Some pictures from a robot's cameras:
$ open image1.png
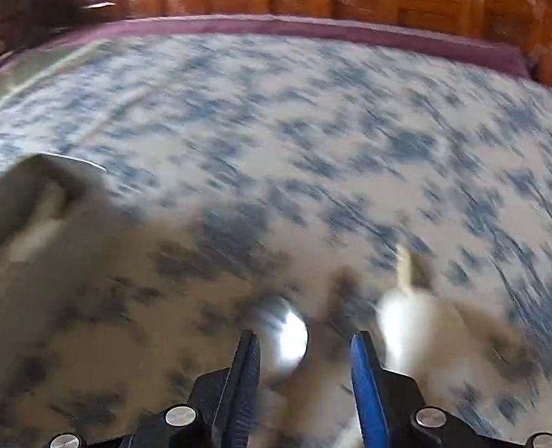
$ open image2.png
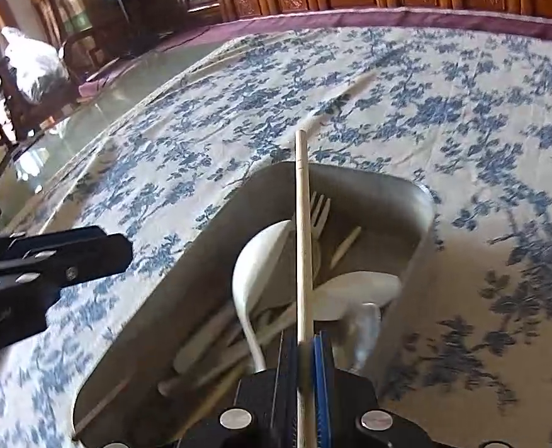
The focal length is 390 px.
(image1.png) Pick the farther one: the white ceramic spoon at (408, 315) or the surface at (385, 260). The surface at (385, 260) is farther.
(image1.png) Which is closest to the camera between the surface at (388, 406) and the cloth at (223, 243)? The surface at (388, 406) is nearer the lens.
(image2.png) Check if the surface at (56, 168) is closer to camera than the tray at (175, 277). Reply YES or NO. NO
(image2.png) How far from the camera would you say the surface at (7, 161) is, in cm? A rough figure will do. 57 centimetres.
